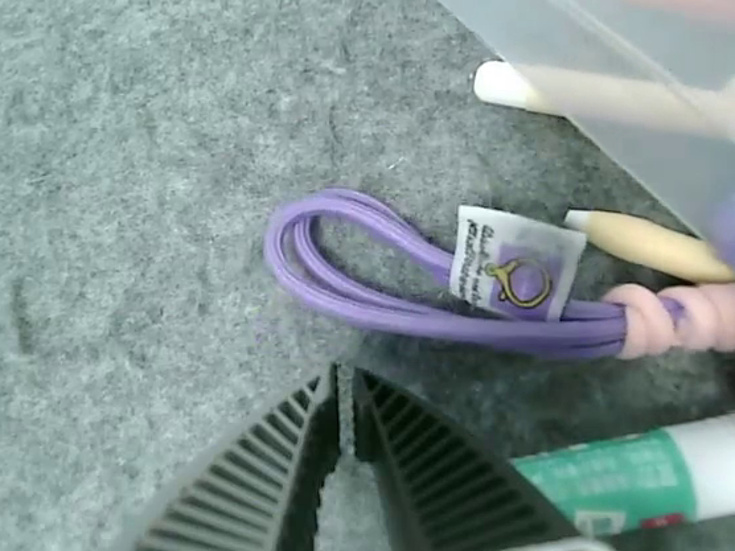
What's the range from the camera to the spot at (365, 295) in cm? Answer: 15.8 centimetres
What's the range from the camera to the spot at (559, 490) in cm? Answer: 12.5 centimetres
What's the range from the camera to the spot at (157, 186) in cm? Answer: 18.3 centimetres
